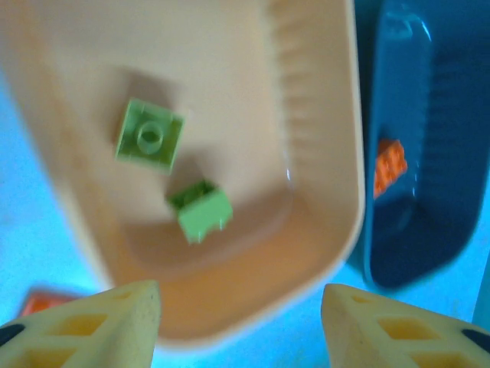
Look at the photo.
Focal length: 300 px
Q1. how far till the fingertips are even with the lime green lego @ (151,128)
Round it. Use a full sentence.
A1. The forward distance from the fingertips along the gripper's axis to the lime green lego @ (151,128) is 9 cm.

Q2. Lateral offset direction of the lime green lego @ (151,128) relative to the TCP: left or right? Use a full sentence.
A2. Compared with the jaws, the lime green lego @ (151,128) is off to the left.

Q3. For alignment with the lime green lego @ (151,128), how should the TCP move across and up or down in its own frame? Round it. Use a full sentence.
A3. In the end effector's frame, pointing the fingers straight at the lime green lego @ (151,128) calls for a shift of 5 cm to the left and 3 cm up.

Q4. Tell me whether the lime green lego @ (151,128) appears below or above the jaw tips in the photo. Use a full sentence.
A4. In the photo, the lime green lego @ (151,128) is above the jaw tips.

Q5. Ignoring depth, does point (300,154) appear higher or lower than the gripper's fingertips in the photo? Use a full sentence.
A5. In the photo, point (300,154) appears higher than the gripper's fingertips.

